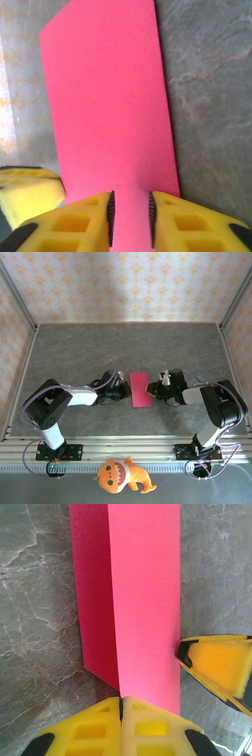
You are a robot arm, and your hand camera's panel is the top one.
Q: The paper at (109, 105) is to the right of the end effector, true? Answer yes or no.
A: no
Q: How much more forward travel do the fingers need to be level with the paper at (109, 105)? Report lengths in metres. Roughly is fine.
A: 0.03
